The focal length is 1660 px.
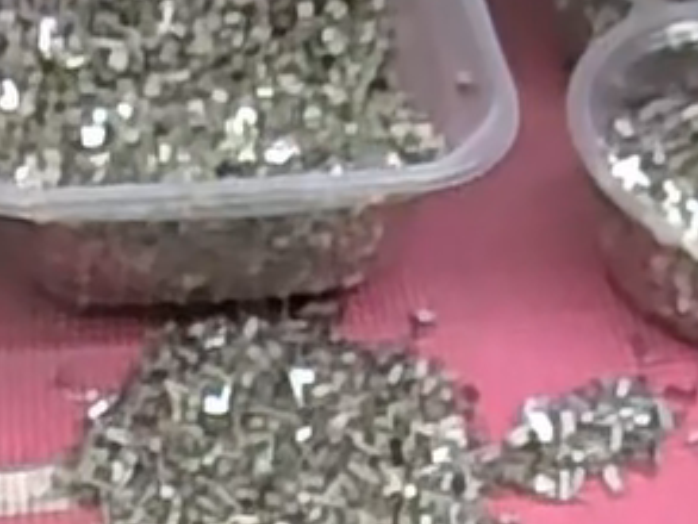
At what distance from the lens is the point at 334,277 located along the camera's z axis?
509 mm

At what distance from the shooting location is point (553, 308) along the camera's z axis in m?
0.532

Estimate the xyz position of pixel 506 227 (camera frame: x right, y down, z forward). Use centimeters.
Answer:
(5.2, -1.2, 55.6)

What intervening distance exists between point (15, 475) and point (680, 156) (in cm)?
23.7

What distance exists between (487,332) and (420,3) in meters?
0.107

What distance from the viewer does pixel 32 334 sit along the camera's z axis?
49.8cm

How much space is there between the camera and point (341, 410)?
0.478 meters

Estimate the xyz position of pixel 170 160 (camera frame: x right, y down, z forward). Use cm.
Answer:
(-5.3, -3.0, 48.6)

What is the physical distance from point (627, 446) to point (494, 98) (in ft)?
0.354

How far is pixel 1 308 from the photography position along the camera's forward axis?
1.656ft

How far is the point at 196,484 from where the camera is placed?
0.460 metres

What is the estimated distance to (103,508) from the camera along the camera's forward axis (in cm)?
45.7

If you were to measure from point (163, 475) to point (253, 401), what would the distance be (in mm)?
35

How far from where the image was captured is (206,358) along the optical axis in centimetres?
48.7

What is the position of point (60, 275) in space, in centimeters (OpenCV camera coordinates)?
(-8.5, 0.4, 48.5)

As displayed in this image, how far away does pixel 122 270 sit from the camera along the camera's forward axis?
1.602 feet
